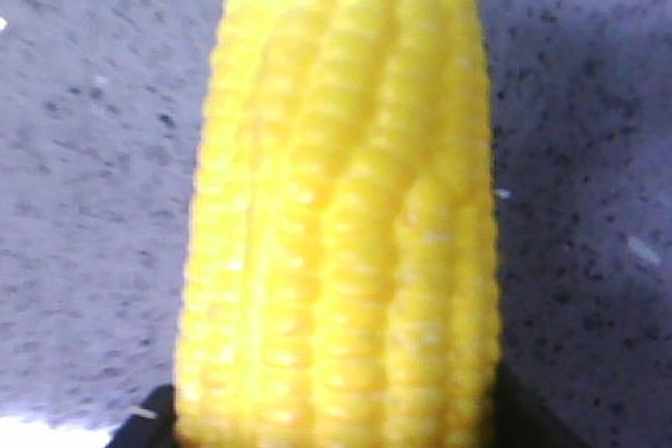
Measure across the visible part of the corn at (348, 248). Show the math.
Actual size ≈ 4.3 cm
Edge pixels: (191, 248), (493, 249)
Apparent size = √((493 - 191)² + (249 - 248)²) = 302 px
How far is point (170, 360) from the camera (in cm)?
16.7
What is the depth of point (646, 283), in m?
0.158
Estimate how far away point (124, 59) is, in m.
0.174
